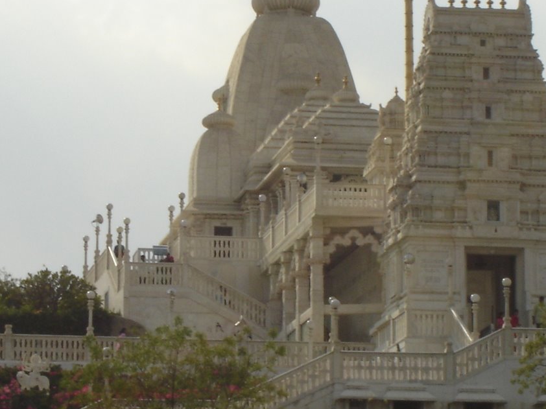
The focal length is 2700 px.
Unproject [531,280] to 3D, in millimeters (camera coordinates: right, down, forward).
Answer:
(7009, 2075, 73164)

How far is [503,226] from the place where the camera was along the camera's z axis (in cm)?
7385

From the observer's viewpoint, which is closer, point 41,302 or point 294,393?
point 294,393

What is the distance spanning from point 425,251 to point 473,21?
721 cm

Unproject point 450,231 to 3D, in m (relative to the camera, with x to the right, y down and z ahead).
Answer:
(4.84, 0.74, 73.65)

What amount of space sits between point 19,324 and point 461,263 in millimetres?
12363

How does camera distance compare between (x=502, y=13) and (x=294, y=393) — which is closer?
(x=294, y=393)

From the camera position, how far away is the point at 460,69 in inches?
2995

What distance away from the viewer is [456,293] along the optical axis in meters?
72.7

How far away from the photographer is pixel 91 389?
5571cm

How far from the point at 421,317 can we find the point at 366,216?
6.46 metres

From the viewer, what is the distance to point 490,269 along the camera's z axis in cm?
7628

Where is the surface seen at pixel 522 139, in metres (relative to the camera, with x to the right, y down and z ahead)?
(6.96, -1.83, 75.28)

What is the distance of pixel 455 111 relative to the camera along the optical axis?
75773mm

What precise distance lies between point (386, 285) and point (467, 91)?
19.4 ft

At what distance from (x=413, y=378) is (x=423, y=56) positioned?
15980 mm

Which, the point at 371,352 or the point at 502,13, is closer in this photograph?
the point at 371,352

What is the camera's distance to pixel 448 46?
2998 inches

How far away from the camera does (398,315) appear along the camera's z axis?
73.3 meters

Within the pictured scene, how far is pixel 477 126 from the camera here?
247ft

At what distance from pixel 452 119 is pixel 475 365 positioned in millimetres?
13816
